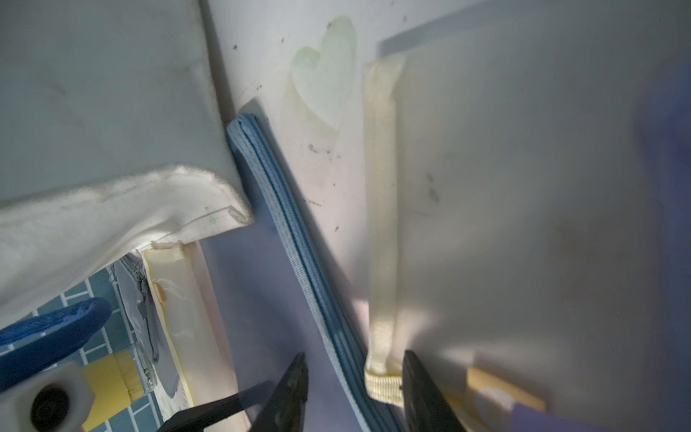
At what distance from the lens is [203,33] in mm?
118

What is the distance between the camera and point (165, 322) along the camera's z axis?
278 millimetres

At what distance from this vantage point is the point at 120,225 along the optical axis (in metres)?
0.100

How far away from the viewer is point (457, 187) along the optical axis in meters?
0.070

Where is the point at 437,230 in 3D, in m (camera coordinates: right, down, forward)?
(0.028, 0.002, 0.076)

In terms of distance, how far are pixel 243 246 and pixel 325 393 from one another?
0.090m

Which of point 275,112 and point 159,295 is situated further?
point 159,295

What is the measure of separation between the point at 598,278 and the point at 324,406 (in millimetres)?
134

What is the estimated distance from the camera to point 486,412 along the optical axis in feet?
0.248

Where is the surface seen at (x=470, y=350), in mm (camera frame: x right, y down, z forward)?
(38, 37, 76)

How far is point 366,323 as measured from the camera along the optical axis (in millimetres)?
101

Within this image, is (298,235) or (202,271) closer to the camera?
(298,235)

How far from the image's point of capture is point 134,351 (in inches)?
21.09

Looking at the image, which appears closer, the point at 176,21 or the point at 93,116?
the point at 93,116

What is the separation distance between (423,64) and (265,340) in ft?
0.529

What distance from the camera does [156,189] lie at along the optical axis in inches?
3.84

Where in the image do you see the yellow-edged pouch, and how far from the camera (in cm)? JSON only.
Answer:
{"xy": [382, 224], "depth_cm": 8.5}

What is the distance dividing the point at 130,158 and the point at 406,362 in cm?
12.0
